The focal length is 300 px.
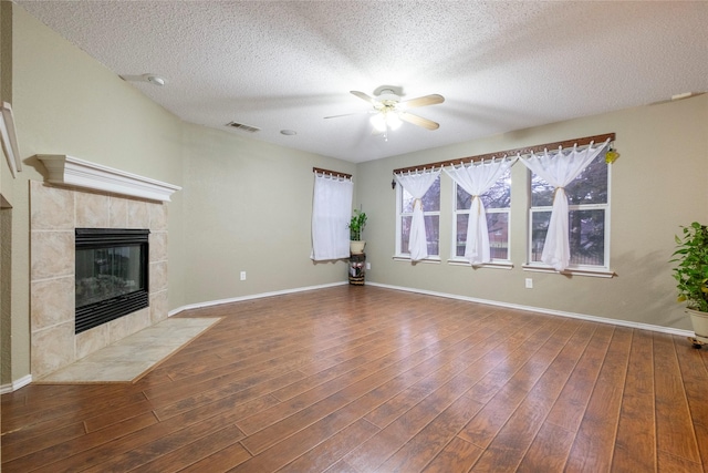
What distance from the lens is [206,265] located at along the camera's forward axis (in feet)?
13.6

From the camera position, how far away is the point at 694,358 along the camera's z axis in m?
2.52

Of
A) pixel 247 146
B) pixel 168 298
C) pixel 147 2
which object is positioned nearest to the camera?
pixel 147 2

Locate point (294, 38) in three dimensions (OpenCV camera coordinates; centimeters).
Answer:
(-44, -148, 221)

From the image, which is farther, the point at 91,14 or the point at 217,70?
the point at 217,70

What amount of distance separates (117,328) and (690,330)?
5692 mm

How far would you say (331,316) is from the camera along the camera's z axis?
3.73 m

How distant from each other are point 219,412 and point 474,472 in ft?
4.46

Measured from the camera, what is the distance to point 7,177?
1.82m

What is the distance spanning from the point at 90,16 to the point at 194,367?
8.51ft

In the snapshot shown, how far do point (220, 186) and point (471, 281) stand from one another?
4004 millimetres

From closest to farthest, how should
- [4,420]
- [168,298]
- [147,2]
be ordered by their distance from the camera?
1. [4,420]
2. [147,2]
3. [168,298]

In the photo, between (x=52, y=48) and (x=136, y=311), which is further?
(x=136, y=311)

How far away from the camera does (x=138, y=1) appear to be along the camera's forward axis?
1.90 m

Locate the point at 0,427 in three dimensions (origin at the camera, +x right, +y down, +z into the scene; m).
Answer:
(-1.80, 0.97, 1.51)

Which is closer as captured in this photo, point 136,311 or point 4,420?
point 4,420

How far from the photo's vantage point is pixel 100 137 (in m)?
2.63

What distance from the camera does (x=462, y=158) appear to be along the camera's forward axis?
15.3ft

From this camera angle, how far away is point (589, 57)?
2.41 meters

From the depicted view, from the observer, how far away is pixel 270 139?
4.64m

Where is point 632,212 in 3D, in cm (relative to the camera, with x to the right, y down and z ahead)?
(317, -28, 338)

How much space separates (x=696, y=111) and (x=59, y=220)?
5.92 metres

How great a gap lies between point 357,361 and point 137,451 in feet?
4.80
